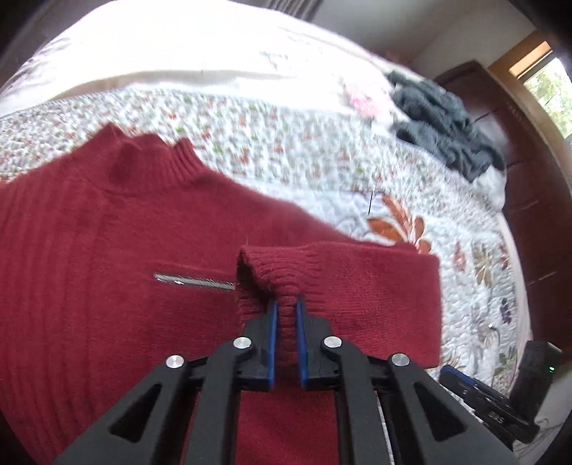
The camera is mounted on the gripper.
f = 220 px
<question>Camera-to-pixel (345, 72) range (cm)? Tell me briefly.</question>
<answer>Around 51.1 cm.</answer>
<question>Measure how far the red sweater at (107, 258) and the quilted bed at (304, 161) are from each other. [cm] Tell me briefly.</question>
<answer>roughly 26.9 cm</answer>
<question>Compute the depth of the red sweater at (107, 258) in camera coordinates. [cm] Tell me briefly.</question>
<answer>The red sweater at (107, 258) sits about 14.0 cm away.</answer>
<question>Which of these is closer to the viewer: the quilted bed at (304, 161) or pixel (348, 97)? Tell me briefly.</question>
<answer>Closer: the quilted bed at (304, 161)</answer>
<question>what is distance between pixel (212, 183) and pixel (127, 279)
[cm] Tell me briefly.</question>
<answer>I get 12.4 cm.</answer>
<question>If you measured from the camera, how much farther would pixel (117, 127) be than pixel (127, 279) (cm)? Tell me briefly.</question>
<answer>Estimated 3.4 cm.</answer>
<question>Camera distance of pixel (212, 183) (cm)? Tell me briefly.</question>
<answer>Roughly 20.9 cm from the viewpoint.</answer>
